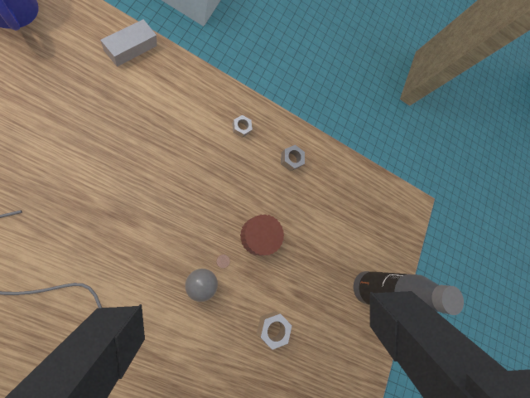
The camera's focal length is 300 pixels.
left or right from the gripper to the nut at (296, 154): right
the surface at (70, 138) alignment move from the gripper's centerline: 0.228 m left, 0.079 m up
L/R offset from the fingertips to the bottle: 0.185 m right
